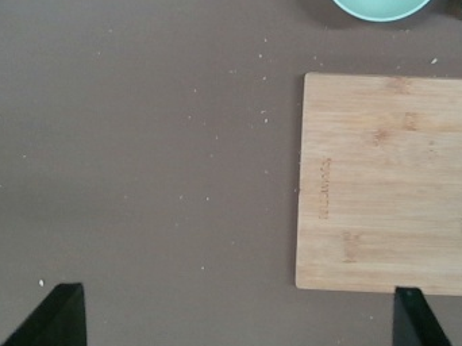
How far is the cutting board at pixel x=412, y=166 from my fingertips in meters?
Around 0.406 m
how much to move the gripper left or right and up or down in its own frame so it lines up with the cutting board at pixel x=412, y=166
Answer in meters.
Right: 0.153 m, then down: 0.044 m
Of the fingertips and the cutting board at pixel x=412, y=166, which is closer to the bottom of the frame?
The fingertips
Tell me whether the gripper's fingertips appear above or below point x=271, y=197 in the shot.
Below
